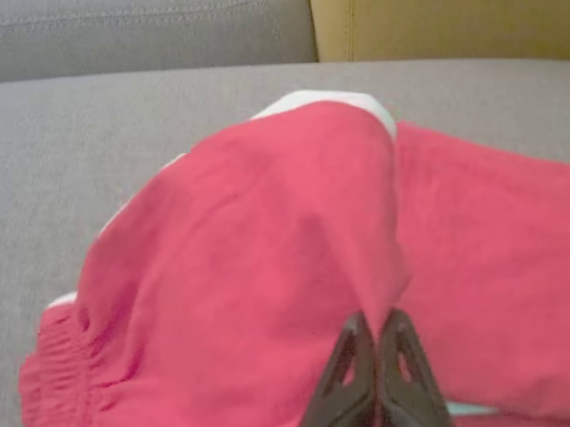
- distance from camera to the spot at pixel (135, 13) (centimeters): 48.8
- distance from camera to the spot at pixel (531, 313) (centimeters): 17.3
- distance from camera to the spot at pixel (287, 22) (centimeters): 52.0
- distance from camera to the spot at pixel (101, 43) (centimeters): 49.2
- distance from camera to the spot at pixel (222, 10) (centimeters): 49.8
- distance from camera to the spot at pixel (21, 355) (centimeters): 21.0
